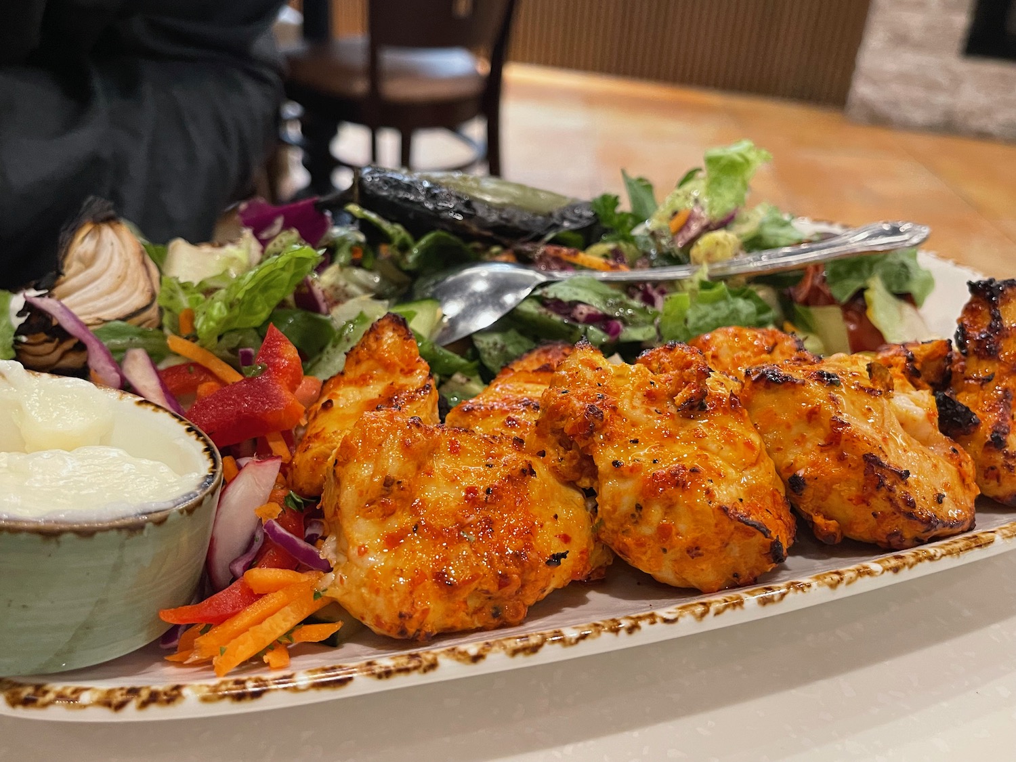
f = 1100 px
Prompt: the camera and the silver spoon located at 515,284 more than 80 cm apart? Answer in JSON.
Response: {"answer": false}

Prompt: From the camera, how far is the spot at 61,549, in cm? Answer in JSON.
Response: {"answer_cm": 20.5}

Prompt: Can you tell how far the lettuce leaf located at 238,294 is from the camera, in cm? Answer in JSON.
Response: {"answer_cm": 31.1}

Prompt: distance from the silver spoon located at 515,284 to the shredded red cabbage located at 286,219, in cm? Answer in JSON.
Response: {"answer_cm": 8.9}

Prompt: What depth would a depth sensor at the camera report for the shredded red cabbage located at 286,219, in cm? Answer in JSON.
Response: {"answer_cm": 38.3}

